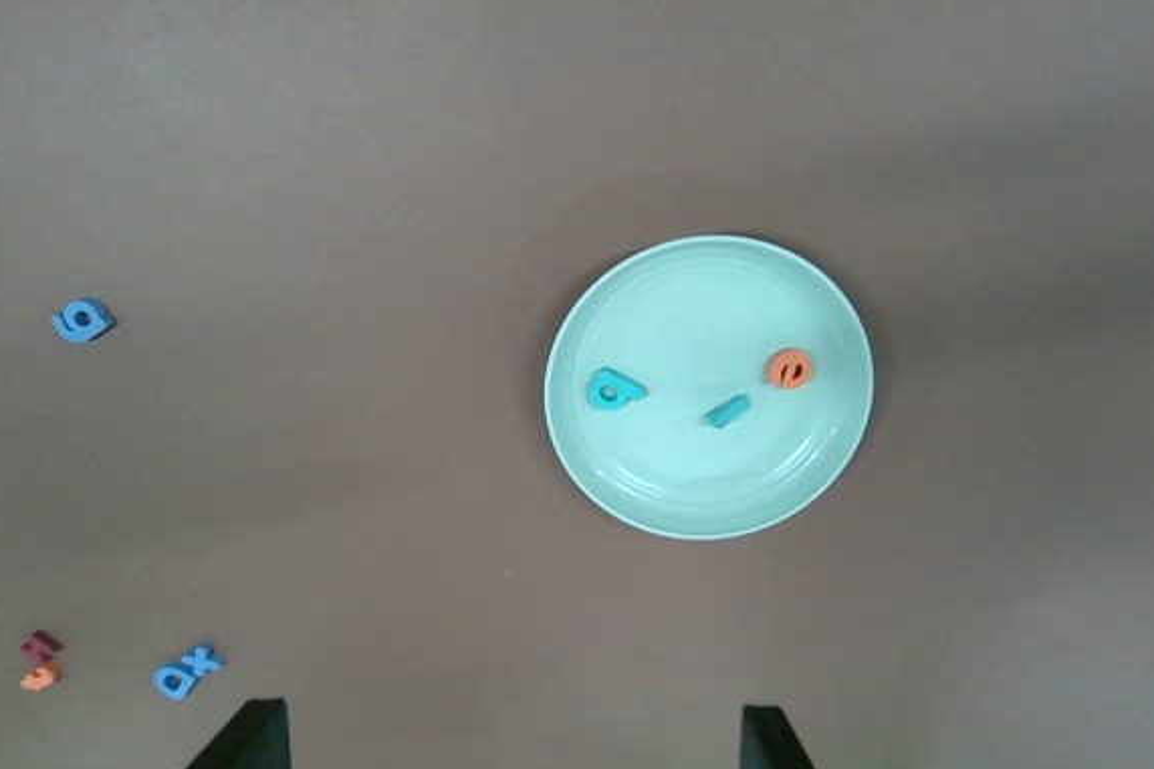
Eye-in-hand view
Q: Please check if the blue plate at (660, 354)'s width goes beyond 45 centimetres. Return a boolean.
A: False
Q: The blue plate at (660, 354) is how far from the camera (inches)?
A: 19.2 inches
